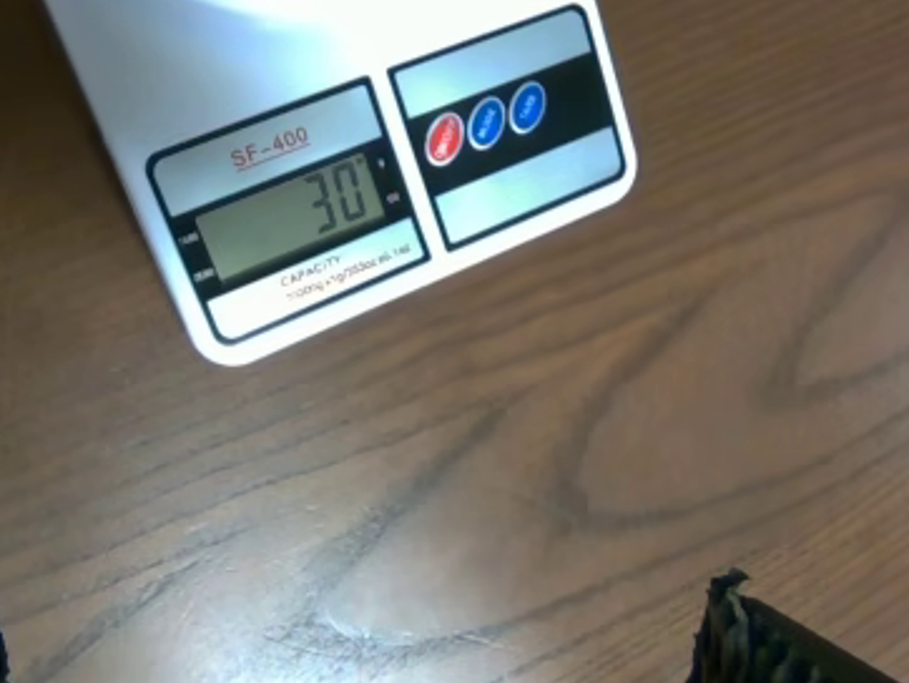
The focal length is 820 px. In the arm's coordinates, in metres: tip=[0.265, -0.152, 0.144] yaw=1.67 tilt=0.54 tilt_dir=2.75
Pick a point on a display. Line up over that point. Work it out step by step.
Display: at (315, 207)
Where the gripper would land: (208, 473)
Gap right in the image ≈ 0.026 m
Gap up in the image ≈ 0.077 m
Image right, in the arm's axes = (cos(yaw), sin(yaw)) = (cos(1.67), sin(1.67)) = (-0.099, 0.995)
Image up, in the arm's axes = (-sin(yaw), cos(yaw)) = (-0.995, -0.099)
Move = gap right × image right + gap up × image up = 0.026 × (-0.099, 0.995) + 0.077 × (-0.995, -0.099) = (-0.079, 0.018) m
Goal = tip + move = (0.265, -0.152) + (-0.079, 0.018) = (0.186, -0.134) m
Length of the move = √((-0.079)² + 0.018²) = 0.081 m
Lined up before moving (within 0.02 m)? 0.081 ≥ 0.02, so no
